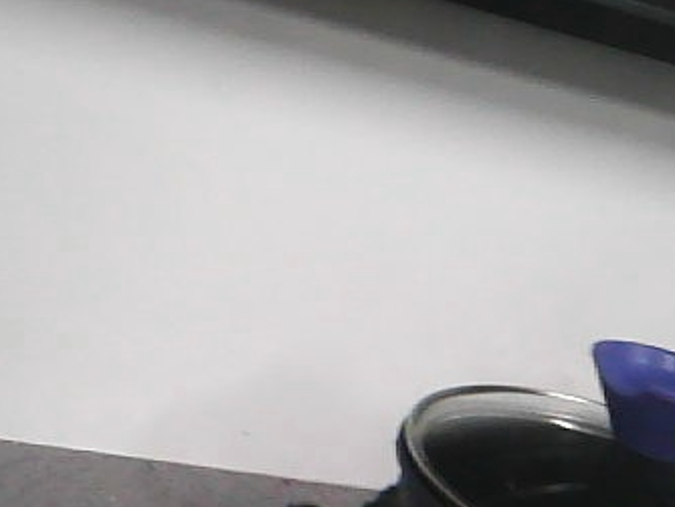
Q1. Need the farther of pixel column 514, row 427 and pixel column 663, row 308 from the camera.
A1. pixel column 663, row 308

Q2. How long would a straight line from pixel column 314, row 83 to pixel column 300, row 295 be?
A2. roughly 5 inches

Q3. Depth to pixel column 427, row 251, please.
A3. roughly 23 inches

